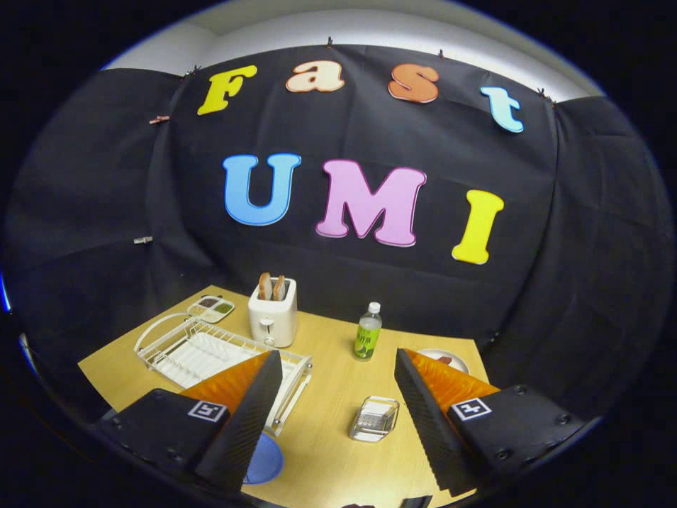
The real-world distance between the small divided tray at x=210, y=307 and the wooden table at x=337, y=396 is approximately 57.7 cm.
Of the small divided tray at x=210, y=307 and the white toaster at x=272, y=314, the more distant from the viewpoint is the small divided tray.
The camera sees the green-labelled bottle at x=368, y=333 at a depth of 55.2 cm.
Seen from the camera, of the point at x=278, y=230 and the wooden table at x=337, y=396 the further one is the point at x=278, y=230.
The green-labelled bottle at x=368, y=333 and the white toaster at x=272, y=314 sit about 24.9 cm from each other.
